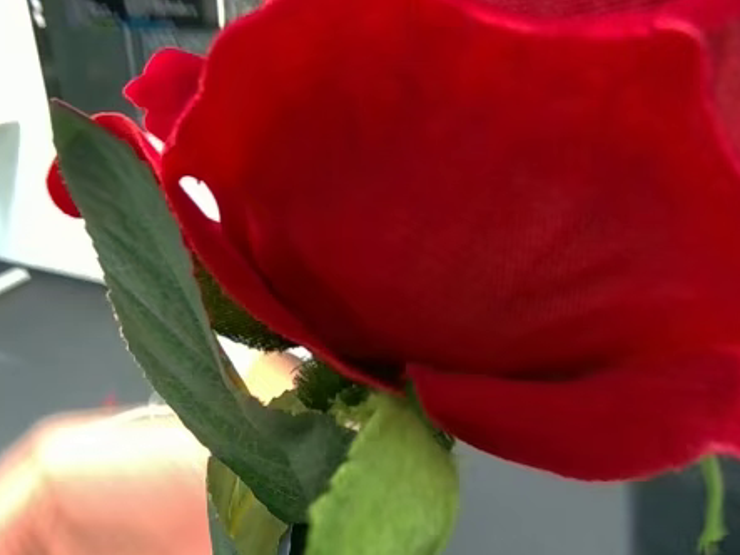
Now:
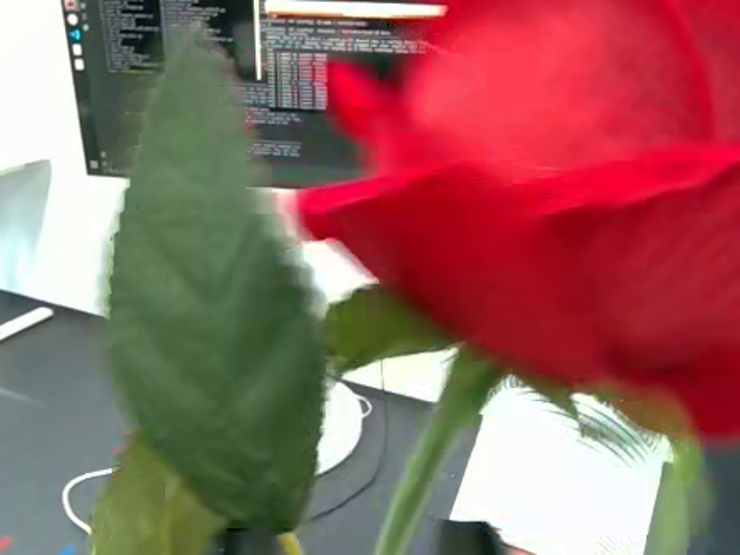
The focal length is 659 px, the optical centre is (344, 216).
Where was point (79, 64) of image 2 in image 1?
[40, 20]
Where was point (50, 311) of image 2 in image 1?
[26, 274]
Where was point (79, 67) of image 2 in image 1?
[40, 24]
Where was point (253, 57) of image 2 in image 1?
[215, 11]
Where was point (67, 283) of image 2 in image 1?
[42, 245]
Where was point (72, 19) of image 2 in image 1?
out of view
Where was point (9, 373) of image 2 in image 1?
out of view
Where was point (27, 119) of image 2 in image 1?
out of view
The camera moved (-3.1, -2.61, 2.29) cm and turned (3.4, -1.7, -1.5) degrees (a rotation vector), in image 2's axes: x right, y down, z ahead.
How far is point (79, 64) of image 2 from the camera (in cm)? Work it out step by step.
Same point in image 1: (40, 20)
Lens distortion: small
Corrected for the turn = (40, 20) rotated by (-3.4, 1.7, 1.5) degrees = (73, 57)
Disparity in y = 57 - 64 = -7 px, too small to triangulate
Depth ≈ 171.1 cm
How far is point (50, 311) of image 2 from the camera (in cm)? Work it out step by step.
Same point in image 1: (26, 274)
Lens distortion: small
Corrected for the turn = (26, 274) rotated by (-3.4, 1.7, 1.5) degrees = (46, 305)
Disparity in y = 305 - 311 = -6 px, too small to triangulate
Depth ≈ 274.0 cm
